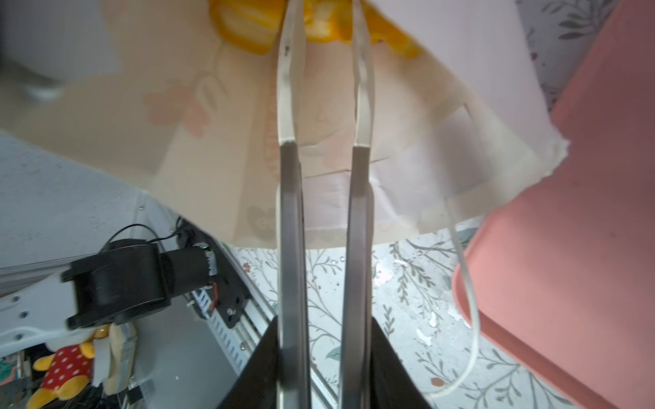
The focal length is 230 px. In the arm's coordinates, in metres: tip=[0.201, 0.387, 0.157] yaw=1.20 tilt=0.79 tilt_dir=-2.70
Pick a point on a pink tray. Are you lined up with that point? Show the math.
Pink tray: at (560, 259)
Where the gripper would land if lowered vertically: (411, 264)
Error right in the image ≈ 0.095 m
Error up in the image ≈ 0.015 m
Image right, in the arm's axes = (cos(yaw), sin(yaw)) = (cos(1.20), sin(1.20)) = (0.362, 0.932)
Image up, in the arm's axes = (-sin(yaw), cos(yaw)) = (-0.932, 0.362)
Move = error right * image right + error up * image up = 0.095 * (0.362, 0.932) + 0.015 * (-0.932, 0.362) = (0.020, 0.094) m
Goal = tip + move = (0.201, 0.387) + (0.020, 0.094) = (0.221, 0.481) m
Length of the move = sqrt(0.020^2 + 0.094^2) = 0.096 m
Lined up (within 0.02 m)? 0.096 >= 0.02, so no
